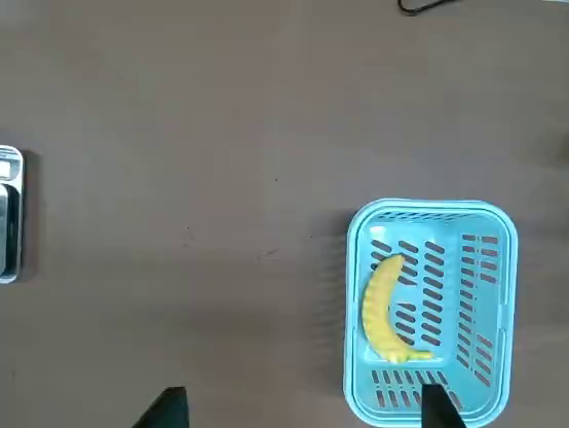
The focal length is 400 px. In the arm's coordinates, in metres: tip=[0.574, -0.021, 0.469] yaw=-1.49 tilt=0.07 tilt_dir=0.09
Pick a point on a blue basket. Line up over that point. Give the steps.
Blue basket: pixel (430, 211)
Going straight down, the gripper lands at: (325, 269)
Offset right in the picture ~ 0.126 m
Offset up in the picture ~ 0.082 m
Picture right, in the arm's axes = (cos(yaw), sin(yaw)) = (cos(-1.49), sin(-1.49)) = (0.081, -0.997)
Picture up, in the arm's axes = (-sin(yaw), cos(yaw)) = (0.997, 0.081)
Move = offset right * picture right + offset up * picture up = 0.126 * (0.081, -0.997) + 0.082 * (0.997, 0.081) = (0.092, -0.119) m
New position = tip + move = (0.574, -0.021) + (0.092, -0.119) = (0.666, -0.140) m
Distance to move = sqrt(0.092**2 + (-0.119)**2) = 0.150 m
Lined up before moving (within 0.02 m)? 0.150 >= 0.02, so no
